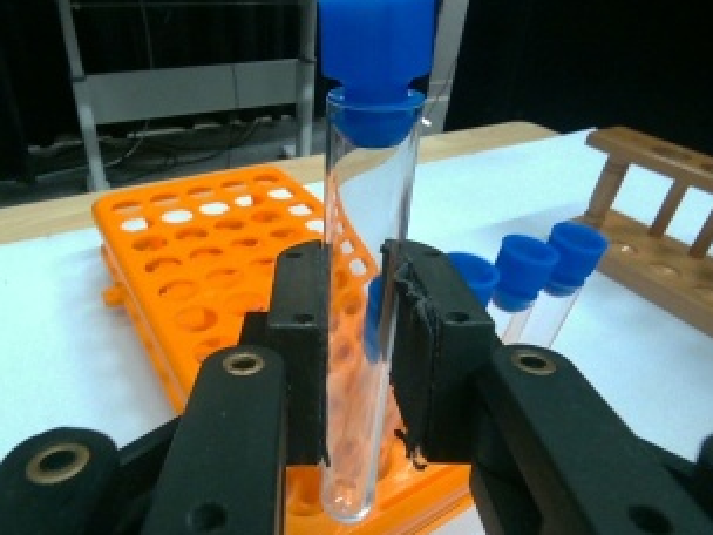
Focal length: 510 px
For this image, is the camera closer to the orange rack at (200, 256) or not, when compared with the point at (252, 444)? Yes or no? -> no
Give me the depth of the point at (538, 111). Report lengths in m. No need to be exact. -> roughly 1.37 metres
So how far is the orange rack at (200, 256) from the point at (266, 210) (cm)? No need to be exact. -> roughly 6 centimetres
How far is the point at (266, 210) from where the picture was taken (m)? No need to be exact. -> roughly 0.30 metres
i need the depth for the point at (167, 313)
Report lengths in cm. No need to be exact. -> roughly 21 centimetres
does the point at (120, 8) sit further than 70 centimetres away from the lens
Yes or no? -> yes
